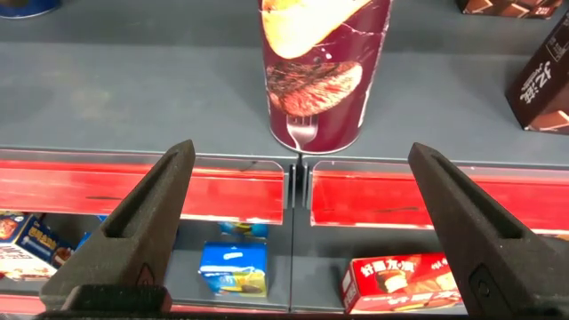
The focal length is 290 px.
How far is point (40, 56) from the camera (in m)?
0.269
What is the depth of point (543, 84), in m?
0.200
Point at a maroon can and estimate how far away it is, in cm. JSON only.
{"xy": [323, 34], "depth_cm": 13.9}
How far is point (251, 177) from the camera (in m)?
0.207
